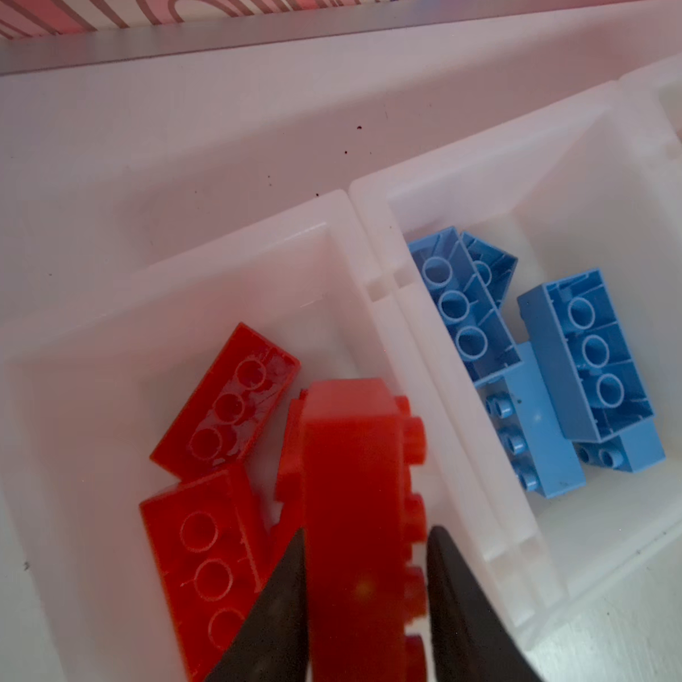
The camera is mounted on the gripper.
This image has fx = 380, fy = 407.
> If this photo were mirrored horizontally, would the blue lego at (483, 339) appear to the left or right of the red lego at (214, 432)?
left
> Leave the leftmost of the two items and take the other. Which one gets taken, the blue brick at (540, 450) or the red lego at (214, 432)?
the blue brick
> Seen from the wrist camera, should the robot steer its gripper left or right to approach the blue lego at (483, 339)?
right
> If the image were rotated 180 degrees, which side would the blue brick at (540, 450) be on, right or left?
left
